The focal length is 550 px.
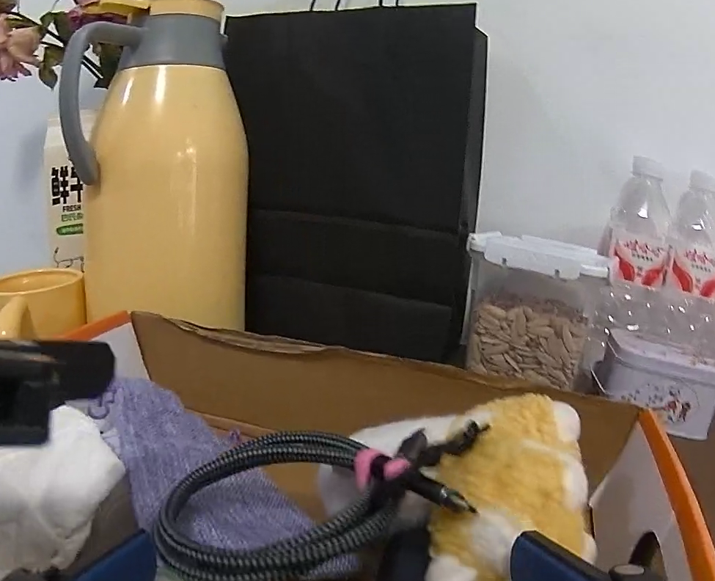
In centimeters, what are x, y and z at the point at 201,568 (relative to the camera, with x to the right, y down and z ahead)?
(-4.6, 7.9, 13.9)

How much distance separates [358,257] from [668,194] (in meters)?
0.312

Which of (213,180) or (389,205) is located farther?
(389,205)

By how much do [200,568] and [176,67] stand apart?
1.192ft

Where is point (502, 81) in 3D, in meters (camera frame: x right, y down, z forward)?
(0.147, -0.220, 0.520)

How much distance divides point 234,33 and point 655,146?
16.87 inches

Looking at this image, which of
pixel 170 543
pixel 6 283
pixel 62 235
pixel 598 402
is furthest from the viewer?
pixel 62 235

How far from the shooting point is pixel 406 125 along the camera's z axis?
1.478ft

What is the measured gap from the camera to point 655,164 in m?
0.461

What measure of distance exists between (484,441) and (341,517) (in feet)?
0.192

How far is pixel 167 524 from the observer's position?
0.514ft

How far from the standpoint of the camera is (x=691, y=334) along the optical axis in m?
0.448

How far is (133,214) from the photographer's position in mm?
382

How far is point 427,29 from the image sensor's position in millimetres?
426

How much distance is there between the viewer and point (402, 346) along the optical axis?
480mm

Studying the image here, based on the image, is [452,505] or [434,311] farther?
[434,311]

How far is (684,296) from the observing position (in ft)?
1.474

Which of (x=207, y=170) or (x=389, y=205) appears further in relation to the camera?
(x=389, y=205)

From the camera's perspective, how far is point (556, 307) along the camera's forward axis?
0.415 meters

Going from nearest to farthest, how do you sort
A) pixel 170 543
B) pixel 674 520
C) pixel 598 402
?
pixel 170 543 → pixel 674 520 → pixel 598 402

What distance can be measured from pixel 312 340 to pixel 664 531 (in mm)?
376

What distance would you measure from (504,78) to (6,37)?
501 mm

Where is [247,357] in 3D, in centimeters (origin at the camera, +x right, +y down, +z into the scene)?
(-6.6, 4.0, 32.3)
